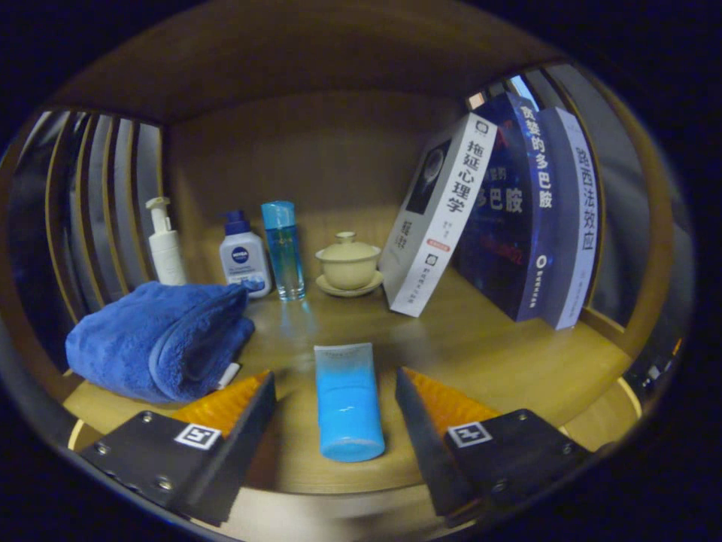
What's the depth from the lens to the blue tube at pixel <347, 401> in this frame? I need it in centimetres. Roughly 10.9 centimeters.
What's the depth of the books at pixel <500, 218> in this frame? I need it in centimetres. Roughly 23.1 centimeters.
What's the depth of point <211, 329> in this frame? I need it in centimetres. Roughly 15.4 centimeters.
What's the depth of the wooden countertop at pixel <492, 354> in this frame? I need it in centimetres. Roughly 17.4 centimeters.
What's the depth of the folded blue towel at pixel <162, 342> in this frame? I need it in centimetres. Roughly 11.0 centimeters.
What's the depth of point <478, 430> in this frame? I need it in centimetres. Roughly 6.1 centimeters.
